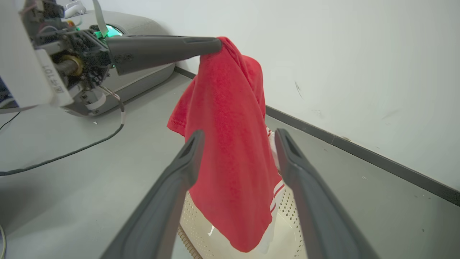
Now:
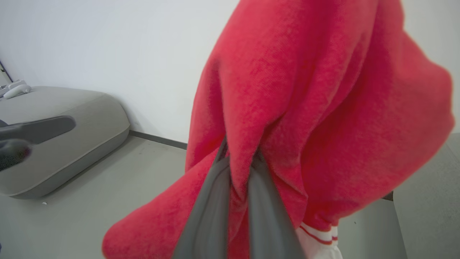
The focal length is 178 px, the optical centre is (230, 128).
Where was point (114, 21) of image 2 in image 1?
out of view
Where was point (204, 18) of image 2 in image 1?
out of view
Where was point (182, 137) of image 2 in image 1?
hidden
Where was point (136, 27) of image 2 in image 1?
out of view
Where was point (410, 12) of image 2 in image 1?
out of view
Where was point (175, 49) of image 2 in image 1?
out of view
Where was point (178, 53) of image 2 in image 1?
out of view
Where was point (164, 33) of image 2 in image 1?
out of view
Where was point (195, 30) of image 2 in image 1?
out of view
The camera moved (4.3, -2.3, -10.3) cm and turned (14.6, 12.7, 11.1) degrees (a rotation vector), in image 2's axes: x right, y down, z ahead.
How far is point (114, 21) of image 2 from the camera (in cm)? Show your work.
Same point in image 1: out of view, so can't triangulate
Estimated depth ≈ 62.6 cm
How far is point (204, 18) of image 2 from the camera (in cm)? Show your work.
Same point in image 1: out of view, so can't triangulate
Estimated depth ≈ 52.7 cm
